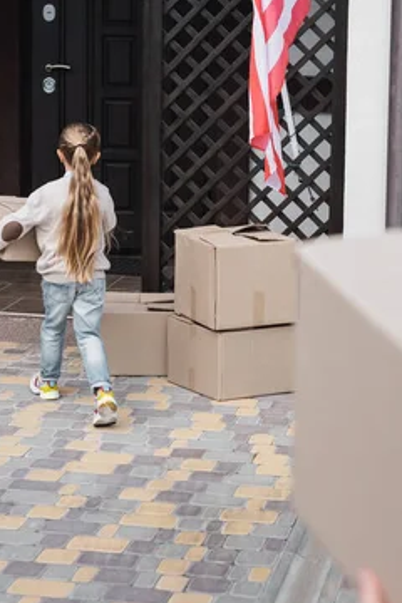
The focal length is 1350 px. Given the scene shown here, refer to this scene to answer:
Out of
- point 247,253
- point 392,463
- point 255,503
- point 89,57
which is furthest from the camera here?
point 89,57

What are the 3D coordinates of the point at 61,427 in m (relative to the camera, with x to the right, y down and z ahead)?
(-0.63, 0.57, 6.11)

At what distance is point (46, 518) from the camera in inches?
197

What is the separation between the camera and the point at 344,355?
1550 mm

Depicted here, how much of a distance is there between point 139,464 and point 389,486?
13.7ft

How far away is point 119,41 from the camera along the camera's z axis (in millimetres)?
9133

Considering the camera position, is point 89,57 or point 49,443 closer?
point 49,443

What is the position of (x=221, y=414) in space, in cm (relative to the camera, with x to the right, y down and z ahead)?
(10, 53, 632)

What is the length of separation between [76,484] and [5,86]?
180 inches

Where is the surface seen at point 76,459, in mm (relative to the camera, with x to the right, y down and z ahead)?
(-520, 659, 5681)

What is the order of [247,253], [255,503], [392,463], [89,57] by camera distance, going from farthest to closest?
[89,57]
[247,253]
[255,503]
[392,463]

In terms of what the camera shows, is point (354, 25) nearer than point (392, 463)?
No

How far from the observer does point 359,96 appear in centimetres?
717

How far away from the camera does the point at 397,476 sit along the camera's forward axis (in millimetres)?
1460

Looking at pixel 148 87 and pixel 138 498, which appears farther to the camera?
pixel 148 87

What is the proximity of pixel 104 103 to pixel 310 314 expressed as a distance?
25.4ft

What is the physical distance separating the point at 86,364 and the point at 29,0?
3825 mm

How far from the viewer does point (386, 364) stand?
4.73 feet

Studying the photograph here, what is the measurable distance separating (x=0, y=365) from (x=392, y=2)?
9.21 feet

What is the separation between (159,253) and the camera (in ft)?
24.8

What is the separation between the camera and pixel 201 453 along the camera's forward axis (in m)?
5.77

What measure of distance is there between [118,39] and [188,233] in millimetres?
2930

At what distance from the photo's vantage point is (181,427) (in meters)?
6.12
